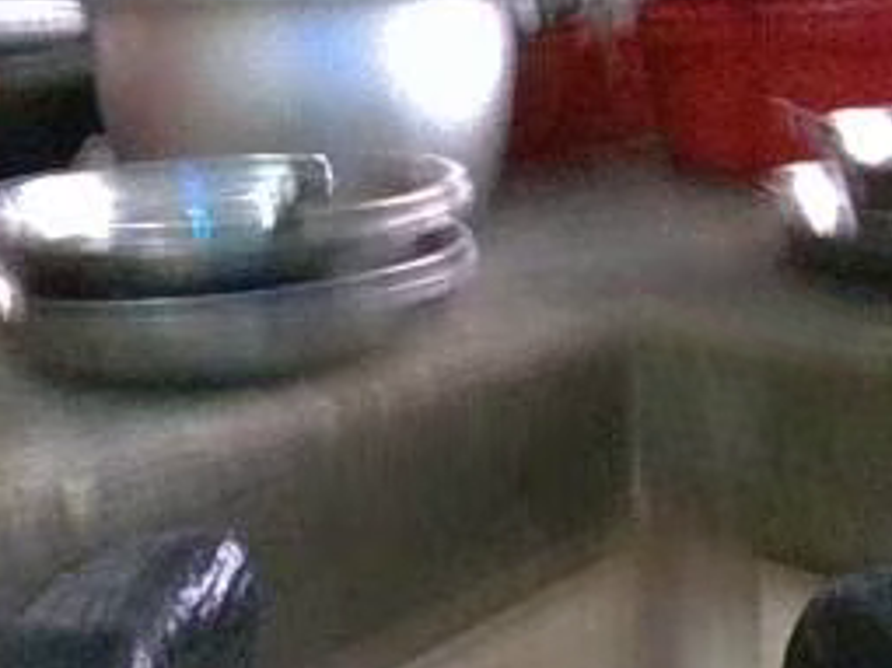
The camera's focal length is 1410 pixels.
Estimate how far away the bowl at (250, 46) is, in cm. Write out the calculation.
Real size ≈ 19.9 cm
Edges: (91, 30), (512, 73)
Size in pixels = √((512 − 91)² + (73 − 30)²) = 423 px
Depth = focal length × real size / size in pixels = 1410 × 19.9 / 423 = 66.3 cm
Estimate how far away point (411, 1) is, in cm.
61.6
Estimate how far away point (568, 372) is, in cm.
46.7
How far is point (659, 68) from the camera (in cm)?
82.0
